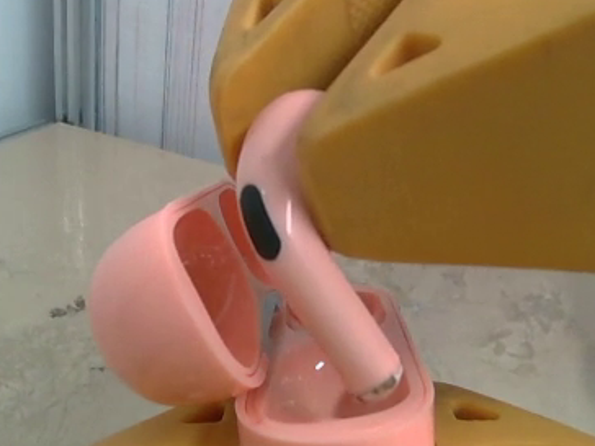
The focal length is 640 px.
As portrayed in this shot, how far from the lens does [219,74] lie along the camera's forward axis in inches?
2.85

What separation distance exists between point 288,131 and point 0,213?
0.61 m

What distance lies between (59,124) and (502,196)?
2.773ft

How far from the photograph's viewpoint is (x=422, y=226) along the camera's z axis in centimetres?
6.3

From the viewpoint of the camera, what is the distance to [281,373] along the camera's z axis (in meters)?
0.07

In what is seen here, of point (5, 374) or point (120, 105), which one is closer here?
point (5, 374)

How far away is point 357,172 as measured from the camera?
0.196ft

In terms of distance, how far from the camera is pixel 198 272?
81mm

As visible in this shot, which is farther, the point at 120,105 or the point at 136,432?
the point at 120,105

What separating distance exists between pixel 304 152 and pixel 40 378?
41.3 centimetres

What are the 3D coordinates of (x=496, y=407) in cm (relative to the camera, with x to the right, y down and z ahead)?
(2.5, 2.3, 7.9)

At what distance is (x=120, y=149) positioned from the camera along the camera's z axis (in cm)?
78.0

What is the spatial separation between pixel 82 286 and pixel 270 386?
1.574 feet

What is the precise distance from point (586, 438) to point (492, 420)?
10mm

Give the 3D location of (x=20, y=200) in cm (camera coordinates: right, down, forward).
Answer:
(-26.8, -2.3, 63.3)

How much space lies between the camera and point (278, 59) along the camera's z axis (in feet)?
0.24

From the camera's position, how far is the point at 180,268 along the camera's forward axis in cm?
6.8

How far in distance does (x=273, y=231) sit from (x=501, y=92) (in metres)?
0.03

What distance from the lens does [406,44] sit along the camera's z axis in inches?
2.35

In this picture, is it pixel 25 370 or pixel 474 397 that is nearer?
pixel 474 397

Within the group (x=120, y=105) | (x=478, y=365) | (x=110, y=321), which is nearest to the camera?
(x=110, y=321)

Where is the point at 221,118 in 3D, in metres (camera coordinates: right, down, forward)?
(-0.008, -0.012, 0.072)

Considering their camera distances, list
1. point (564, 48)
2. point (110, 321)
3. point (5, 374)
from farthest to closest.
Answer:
point (5, 374) > point (110, 321) > point (564, 48)
